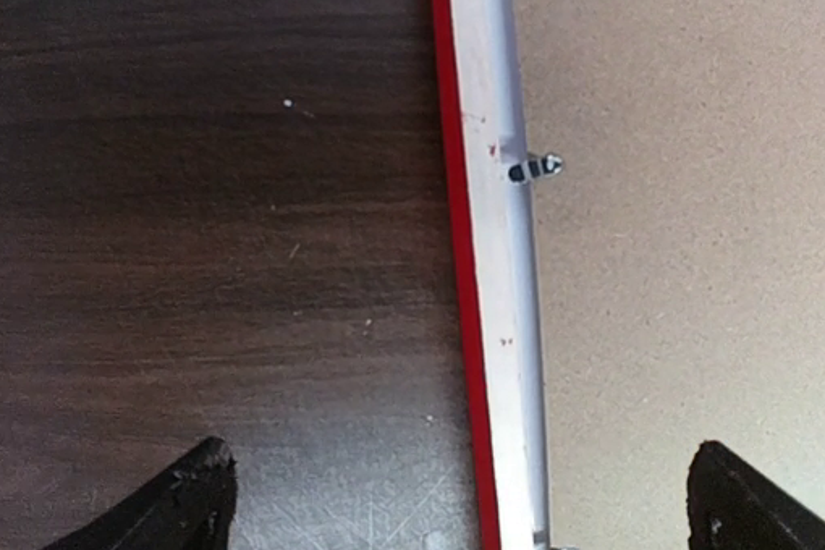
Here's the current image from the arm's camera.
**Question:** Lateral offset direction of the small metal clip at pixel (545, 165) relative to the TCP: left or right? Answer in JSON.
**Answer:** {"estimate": "right"}

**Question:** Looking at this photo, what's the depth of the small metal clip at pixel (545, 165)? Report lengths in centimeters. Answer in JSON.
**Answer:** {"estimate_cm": 21.0}

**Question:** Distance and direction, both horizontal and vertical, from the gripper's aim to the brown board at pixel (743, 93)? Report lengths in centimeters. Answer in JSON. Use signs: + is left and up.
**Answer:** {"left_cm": -11.6, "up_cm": 4.3}

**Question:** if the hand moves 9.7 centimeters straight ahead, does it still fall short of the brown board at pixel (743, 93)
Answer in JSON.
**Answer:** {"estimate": true}

